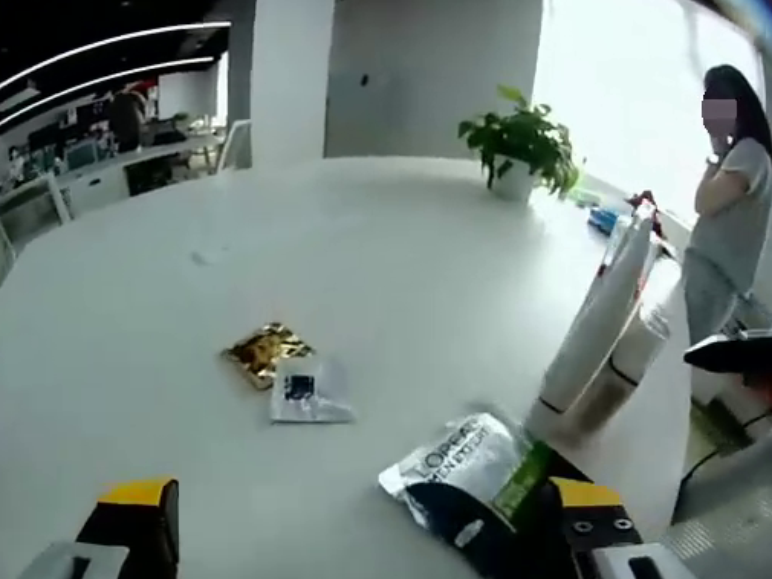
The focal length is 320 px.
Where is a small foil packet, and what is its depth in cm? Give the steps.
Location: (311, 384)
Endpoints: (272, 389), (344, 389)
Apparent size = 344 − 272 = 72 px
Physical size ≈ 5.6 cm
Depth = focal length × physical size ÷ apparent size = 320 × 5.6 ÷ 72 = 24.9 cm
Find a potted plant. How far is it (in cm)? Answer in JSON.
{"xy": [525, 148], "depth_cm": 69.4}
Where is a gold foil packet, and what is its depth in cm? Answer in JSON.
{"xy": [274, 342], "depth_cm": 28.3}
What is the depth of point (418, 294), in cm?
36.0
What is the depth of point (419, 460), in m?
0.204
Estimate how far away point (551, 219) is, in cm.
72.3
